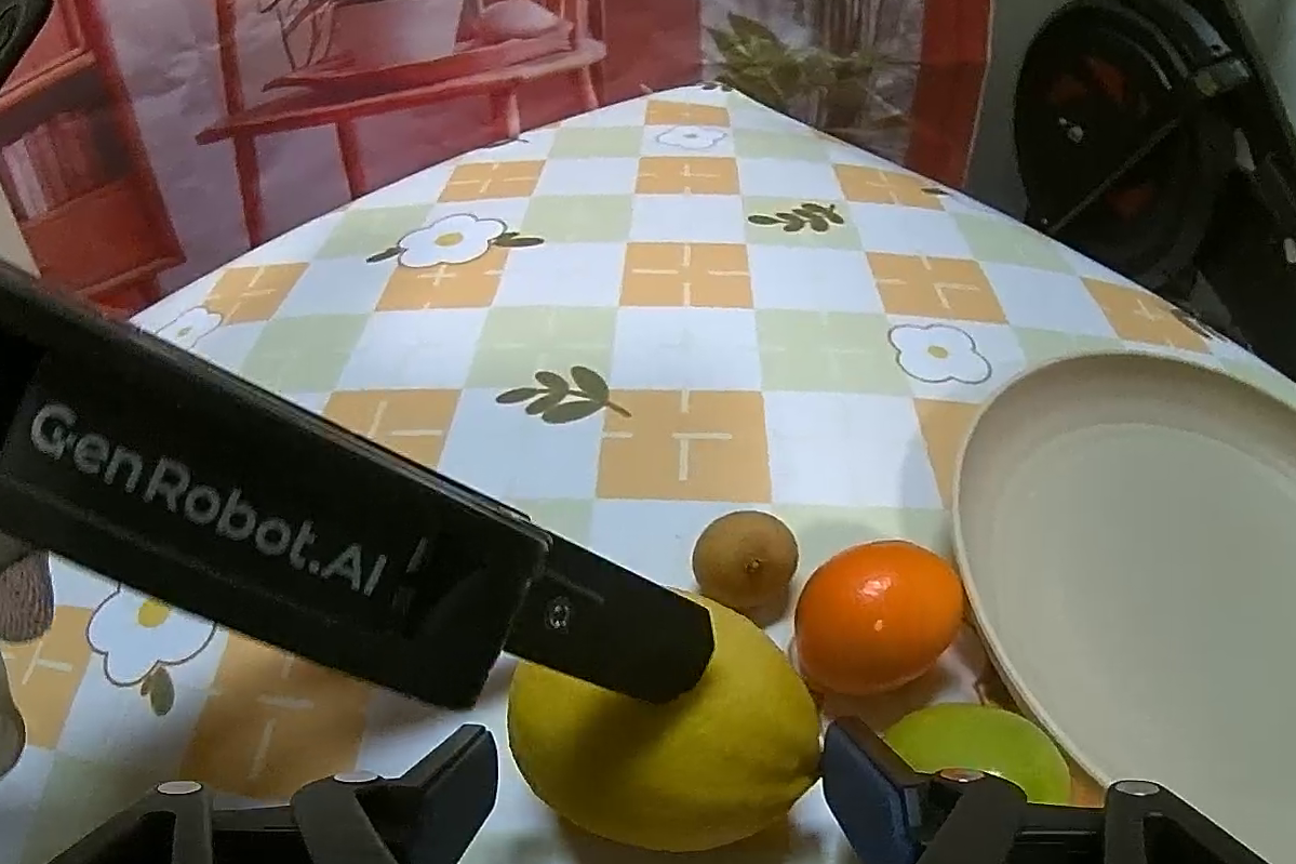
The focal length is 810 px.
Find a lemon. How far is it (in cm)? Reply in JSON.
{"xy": [698, 772], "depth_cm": 13.0}
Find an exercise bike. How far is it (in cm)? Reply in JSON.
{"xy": [1156, 142], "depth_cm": 84.3}
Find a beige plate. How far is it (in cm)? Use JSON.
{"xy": [1197, 586], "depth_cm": 21.1}
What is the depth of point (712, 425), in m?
0.273
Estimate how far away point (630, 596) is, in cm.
12.1
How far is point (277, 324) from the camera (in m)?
0.335
